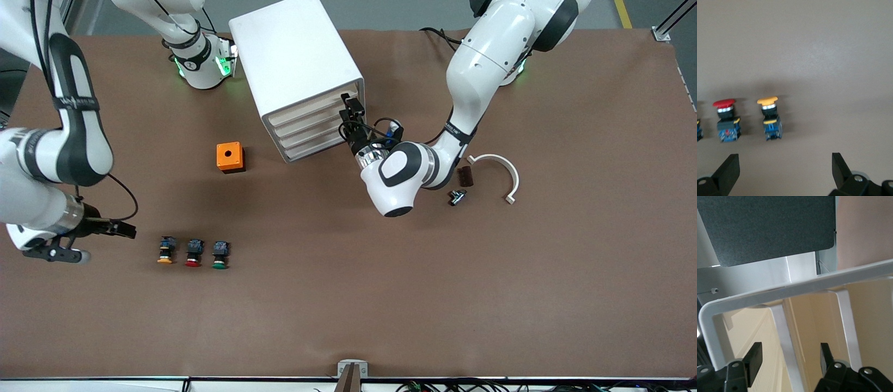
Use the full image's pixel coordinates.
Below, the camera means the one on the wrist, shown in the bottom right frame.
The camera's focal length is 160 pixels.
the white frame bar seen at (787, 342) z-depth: 6 in
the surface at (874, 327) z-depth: 8 in
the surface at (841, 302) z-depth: 6 in
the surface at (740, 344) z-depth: 7 in
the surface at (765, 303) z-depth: 6 in
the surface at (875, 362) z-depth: 8 in
